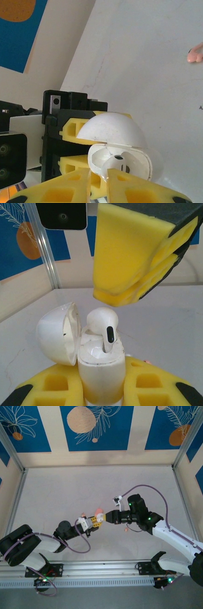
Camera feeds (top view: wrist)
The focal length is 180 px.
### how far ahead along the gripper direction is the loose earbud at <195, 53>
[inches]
around 8.3 in

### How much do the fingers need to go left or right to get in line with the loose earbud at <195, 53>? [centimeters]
right by 14.4 cm

